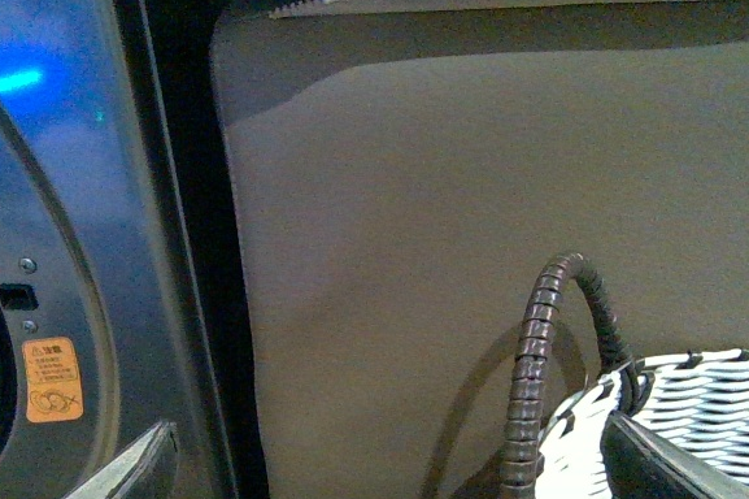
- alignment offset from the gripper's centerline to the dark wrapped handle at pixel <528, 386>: 6 cm right, 4 cm down
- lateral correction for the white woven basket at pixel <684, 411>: Right
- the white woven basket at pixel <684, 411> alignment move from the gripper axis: 21 cm right, 14 cm down
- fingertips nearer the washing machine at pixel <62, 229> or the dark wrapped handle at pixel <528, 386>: The dark wrapped handle
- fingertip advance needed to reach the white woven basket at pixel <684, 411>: 17 cm
